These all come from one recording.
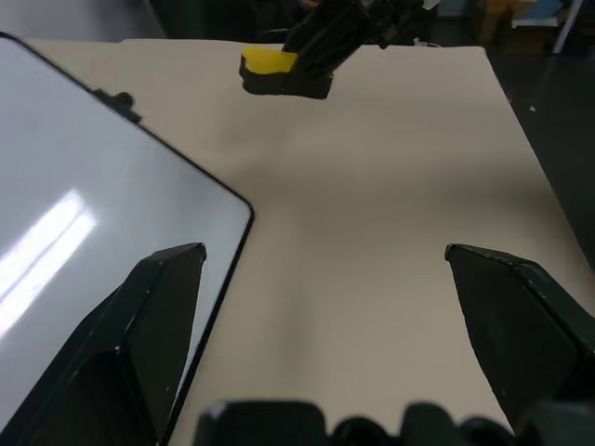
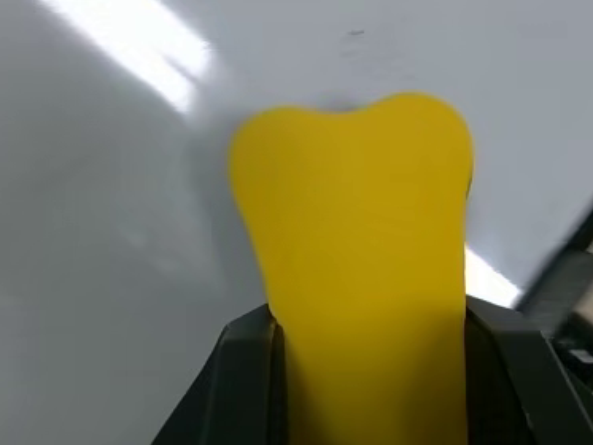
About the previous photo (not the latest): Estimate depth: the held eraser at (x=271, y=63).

Roughly 23.9cm.

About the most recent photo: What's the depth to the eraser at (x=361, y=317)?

Roughly 8.6cm.

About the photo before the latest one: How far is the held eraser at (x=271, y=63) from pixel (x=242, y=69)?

Roughly 1.9cm.

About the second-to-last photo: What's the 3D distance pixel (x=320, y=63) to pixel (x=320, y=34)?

Roughly 1.7cm.

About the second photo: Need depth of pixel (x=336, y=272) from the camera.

Roughly 8.7cm.

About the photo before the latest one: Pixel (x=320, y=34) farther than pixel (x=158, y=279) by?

Roughly 15.7cm.

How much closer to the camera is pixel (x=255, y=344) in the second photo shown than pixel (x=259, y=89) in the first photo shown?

16.4cm.

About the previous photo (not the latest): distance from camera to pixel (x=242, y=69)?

Roughly 23.8cm.

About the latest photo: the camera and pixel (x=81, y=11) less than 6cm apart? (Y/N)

N.

